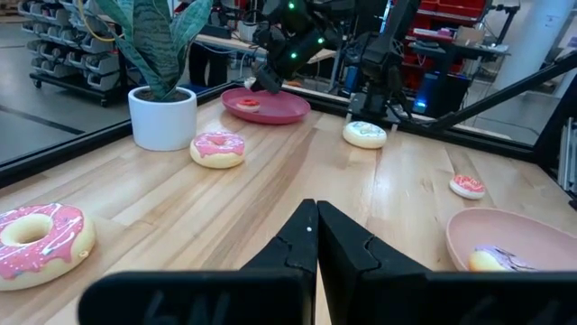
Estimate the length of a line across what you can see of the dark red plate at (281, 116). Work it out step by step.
Real size ≈ 18.4 cm
Opposite edges: (223, 102), (308, 111)
Apparent size = √((308 − 223)² + (111 − 102)²) = 85 px
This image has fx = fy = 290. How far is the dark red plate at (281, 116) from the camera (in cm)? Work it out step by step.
Distance from the camera = focal length × real size ÷ apparent size = 290 × 18.4 ÷ 85 = 62.8 cm
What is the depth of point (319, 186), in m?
0.418
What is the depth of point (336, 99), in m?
0.765
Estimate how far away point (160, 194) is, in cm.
35.0
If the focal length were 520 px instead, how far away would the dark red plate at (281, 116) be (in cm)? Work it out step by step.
Distance from the camera = focal length × real size ÷ apparent size = 520 × 18.4 ÷ 85 = 112.6 cm
